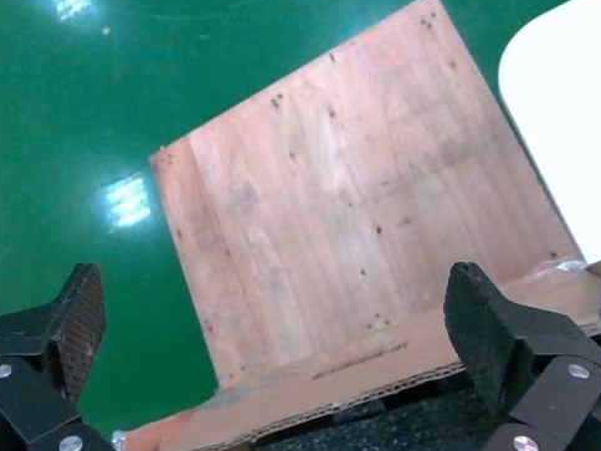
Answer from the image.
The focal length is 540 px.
Camera-to-spot at (422,114) range? In meters, please. Just the number.
0.437

Between the spot at (410,39) and the spot at (124,405), what's the distance? In meters, please. Just the number.
0.415

distance camera the spot at (193,377)
In meters, please. Just the number.
0.486

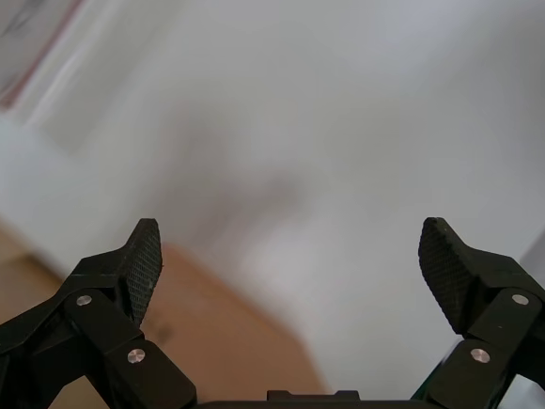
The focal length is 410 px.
Camera-to-spot at (234,209) range? In meters, please. Just the number.
0.412

Between the spot at (74,25) and the spot at (27,325), what's the distance? In meters, please. Just the number.
0.357

distance camera the spot at (27,325)
In meters, please. Just the number.
0.098

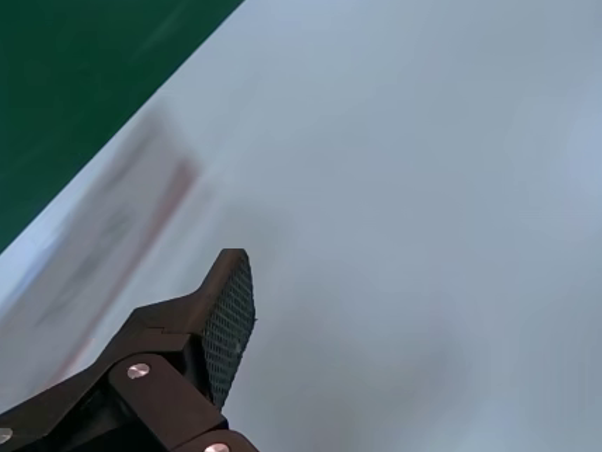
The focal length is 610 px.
Camera-to-spot at (101,42) range? In meters, please. Just the number.
0.476

Between the spot at (493,181) and the spot at (87,141), what's the distance? In meters, please. Just the number.
0.291

distance camera the spot at (441,385)
In meters, please. Just the number.
0.408

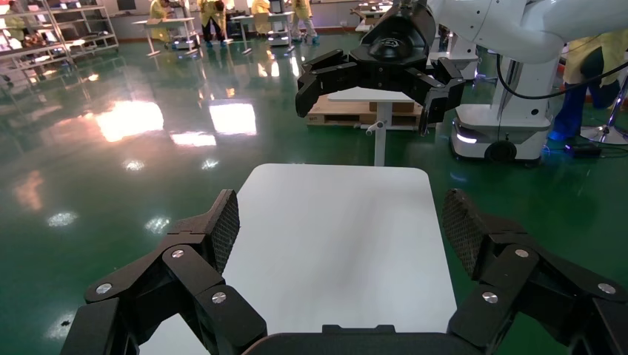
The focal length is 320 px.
Camera-to-spot at (415,268) range? In meters, please. Just the number.
0.641

Between the spot at (293,214) and the spot at (383,222), what's the distance? In meters, please. Just the number.
0.212

distance camera the spot at (389,312)
In meters, please. Just the number.
0.562

